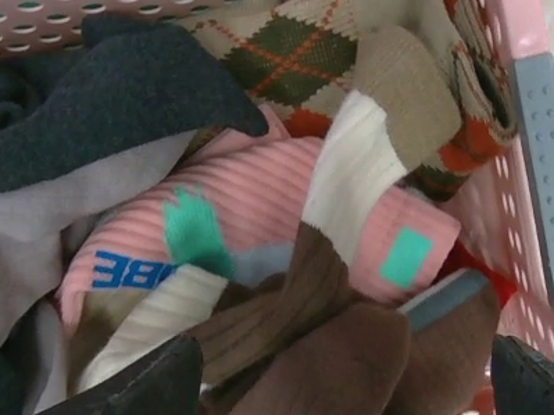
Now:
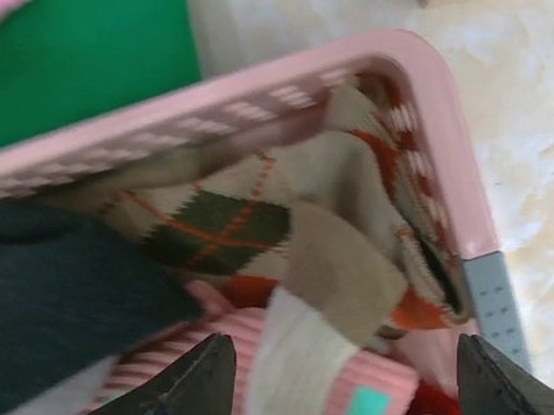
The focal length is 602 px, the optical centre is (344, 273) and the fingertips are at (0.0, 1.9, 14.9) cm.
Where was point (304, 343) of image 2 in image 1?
[366, 143]
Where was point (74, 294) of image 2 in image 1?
[154, 75]
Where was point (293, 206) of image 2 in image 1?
[359, 37]
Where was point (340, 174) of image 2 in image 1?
[405, 5]
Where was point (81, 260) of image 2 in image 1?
[162, 48]
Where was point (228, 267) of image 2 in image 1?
[292, 97]
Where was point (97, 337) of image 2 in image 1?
[172, 114]
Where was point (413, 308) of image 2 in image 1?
[462, 141]
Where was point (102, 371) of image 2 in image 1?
[172, 154]
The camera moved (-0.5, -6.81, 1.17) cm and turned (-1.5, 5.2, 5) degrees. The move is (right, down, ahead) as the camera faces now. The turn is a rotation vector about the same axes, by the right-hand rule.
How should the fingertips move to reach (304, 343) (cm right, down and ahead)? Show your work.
Match in image 1: (366, 143)
Lens distortion: small
With the camera's turn undone = (366, 143) rotated by (1.5, -5.2, -5) degrees = (299, 127)
Parallax in y = 127 - 343 = -216 px
Pixels from centre = 127 - 273 = -146 px
Depth = (focal length × move down - pixels from centre × move ahead) / parallax = (602 × (-6.81) - (-146) × 1.17) / (-216) = (-4099.62 - (-170.82)) / (-216) = -3928.8 / (-216) = 18.2 cm
Right of the camera = (x - centre x) × depth / focal length = (304 - 344) × 18.2 / 602 = -1.2 cm
Down from the camera = (y - centre y) × depth / focal length = (343 - 273) × 18.2 / 602 = 2.1 cm
From the fingertips = (right, down, depth) - fingertips = (-1.2, 2.1, 18.2) - (0.0, 1.9, 14.9) = (-1.2, 0.2, 3.3) cm
Between the fingers? no
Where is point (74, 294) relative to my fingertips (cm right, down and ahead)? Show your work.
Match in image 1: (154, 75)
Lens distortion: small
With the camera's turn undone = (154, 75) rotated by (1.5, -5.2, -5) degrees = (72, 71)
Parallax in y = 71 - 294 = -223 px
Pixels from centre = 71 - 273 = -202 px
Depth = (focal length × move down - pixels from centre × move ahead) / parallax = (602 × (-6.81) - (-202) × 1.17) / (-223) = (-4099.62 - (-236.34)) / (-223) = -3863.28 / (-223) = 17.3 cm
Right of the camera = (x - centre x) × depth / focal length = (74 - 344) × 17.3 / 602 = -7.8 cm
Down from the camera = (y - centre y) × depth / focal length = (294 - 273) × 17.3 / 602 = 0.6 cm
From the fingertips = (right, down, depth) - fingertips = (-7.8, 0.6, 17.3) - (0.0, 1.9, 14.9) = (-7.8, -1.3, 2.4) cm
Between the fingers? no
